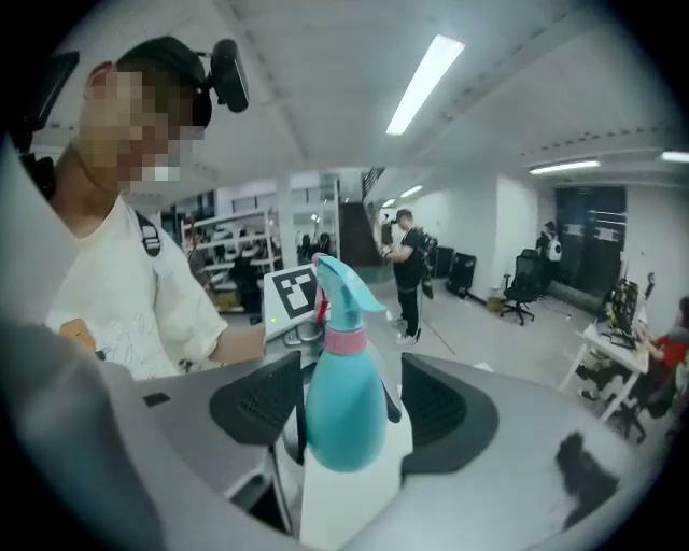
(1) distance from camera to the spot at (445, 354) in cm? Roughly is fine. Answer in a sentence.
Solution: I'd estimate 172 cm.
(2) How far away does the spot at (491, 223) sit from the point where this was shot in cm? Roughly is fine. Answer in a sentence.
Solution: I'd estimate 243 cm.
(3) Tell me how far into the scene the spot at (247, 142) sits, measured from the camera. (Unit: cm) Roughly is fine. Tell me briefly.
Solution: Close to 190 cm.
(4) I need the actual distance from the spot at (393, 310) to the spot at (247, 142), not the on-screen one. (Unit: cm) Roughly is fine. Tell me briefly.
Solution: Estimated: 381 cm.
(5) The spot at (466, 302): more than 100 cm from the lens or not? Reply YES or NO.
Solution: YES.
